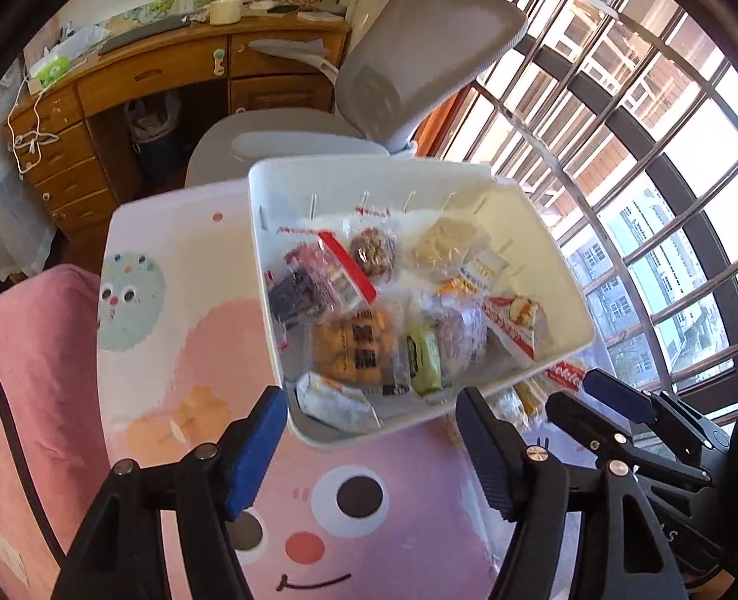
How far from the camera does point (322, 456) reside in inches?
9.65

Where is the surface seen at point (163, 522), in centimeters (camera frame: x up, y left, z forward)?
(-20.2, 19.1, 17.4)

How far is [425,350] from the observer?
0.27 metres

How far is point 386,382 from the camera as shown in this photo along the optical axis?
0.846ft

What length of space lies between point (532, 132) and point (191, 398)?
781 millimetres

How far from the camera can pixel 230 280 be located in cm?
29.4

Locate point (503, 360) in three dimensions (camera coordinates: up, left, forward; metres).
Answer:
(-0.064, -0.146, 0.303)

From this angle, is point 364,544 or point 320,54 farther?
point 320,54

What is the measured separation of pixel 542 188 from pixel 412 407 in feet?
1.92

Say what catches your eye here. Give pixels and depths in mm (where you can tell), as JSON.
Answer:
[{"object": "grey office chair", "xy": [369, 108], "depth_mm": 631}, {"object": "pink bed cover", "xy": [24, 400]}, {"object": "tall barred window", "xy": [640, 176]}]

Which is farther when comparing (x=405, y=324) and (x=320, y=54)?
(x=320, y=54)

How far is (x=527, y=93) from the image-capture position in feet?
1.71

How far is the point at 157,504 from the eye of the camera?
0.06 meters

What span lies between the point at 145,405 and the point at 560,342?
0.47m

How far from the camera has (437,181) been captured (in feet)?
1.16

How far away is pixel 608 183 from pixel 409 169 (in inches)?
17.17

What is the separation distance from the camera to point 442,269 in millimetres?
348

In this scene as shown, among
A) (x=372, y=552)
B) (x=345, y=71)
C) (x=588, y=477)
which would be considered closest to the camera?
(x=588, y=477)
